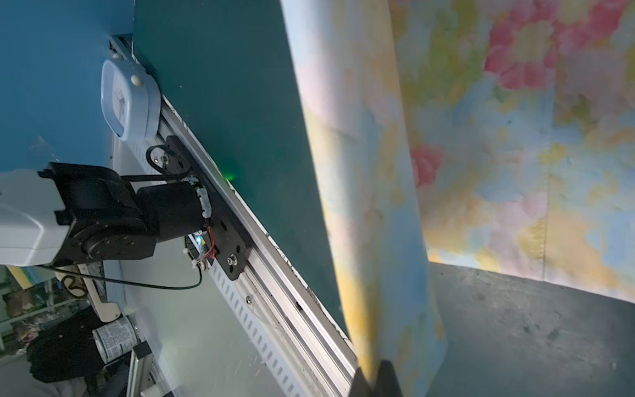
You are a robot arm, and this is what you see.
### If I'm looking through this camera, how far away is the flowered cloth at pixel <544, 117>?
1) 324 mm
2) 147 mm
2) 147 mm

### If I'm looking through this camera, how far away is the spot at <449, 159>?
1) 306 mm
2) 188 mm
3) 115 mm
2) 188 mm

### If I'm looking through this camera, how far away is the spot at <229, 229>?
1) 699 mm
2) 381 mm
2) 381 mm

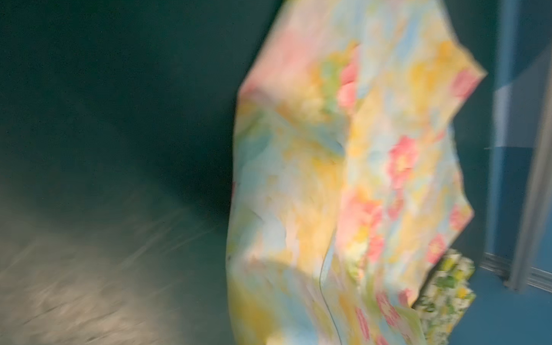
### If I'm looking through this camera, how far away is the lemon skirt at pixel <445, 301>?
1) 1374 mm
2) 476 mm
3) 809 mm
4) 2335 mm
2) 476 mm

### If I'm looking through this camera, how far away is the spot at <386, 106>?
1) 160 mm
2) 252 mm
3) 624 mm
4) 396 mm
2) 252 mm

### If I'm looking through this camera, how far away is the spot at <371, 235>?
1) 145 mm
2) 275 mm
2) 275 mm

